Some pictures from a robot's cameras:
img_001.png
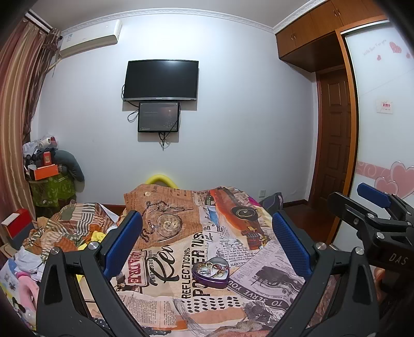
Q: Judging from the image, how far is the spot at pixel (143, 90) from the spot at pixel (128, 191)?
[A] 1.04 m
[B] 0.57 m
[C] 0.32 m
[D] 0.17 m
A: A
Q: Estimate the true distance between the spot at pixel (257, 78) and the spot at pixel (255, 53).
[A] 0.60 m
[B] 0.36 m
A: B
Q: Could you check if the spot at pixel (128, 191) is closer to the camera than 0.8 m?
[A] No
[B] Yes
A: A
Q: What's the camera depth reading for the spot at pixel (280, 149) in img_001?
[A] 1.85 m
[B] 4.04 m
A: A
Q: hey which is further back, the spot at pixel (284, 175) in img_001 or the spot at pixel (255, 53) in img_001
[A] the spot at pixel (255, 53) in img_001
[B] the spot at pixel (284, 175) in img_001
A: B
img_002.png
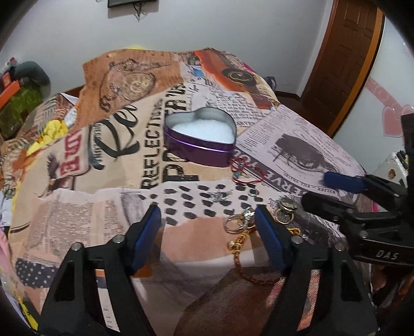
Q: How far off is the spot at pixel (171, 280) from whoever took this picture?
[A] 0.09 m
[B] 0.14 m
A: A
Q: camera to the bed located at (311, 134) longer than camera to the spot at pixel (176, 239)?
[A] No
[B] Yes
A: B
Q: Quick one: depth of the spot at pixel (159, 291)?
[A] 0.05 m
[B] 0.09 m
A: B
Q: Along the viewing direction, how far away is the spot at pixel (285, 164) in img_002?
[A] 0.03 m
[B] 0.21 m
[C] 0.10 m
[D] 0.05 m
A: B
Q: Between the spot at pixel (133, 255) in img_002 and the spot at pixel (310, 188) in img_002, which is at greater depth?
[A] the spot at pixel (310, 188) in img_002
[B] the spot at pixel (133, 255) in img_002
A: A
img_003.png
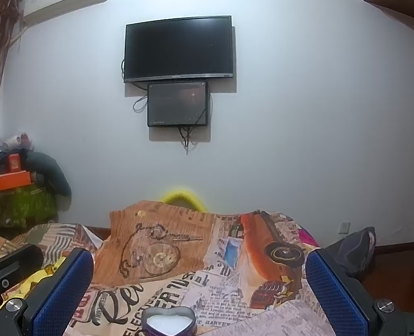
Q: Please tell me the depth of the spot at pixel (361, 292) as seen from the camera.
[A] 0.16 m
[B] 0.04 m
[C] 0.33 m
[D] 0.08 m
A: D
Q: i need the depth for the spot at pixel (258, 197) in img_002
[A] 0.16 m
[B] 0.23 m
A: A
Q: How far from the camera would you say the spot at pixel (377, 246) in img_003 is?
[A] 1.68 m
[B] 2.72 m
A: A
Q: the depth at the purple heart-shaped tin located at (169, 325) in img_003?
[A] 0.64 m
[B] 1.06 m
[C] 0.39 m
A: C
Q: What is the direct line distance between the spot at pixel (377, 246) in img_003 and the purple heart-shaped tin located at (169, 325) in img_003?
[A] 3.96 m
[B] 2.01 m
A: B
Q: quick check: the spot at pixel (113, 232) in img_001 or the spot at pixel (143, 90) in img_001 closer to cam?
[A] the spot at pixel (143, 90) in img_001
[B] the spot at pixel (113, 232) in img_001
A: B
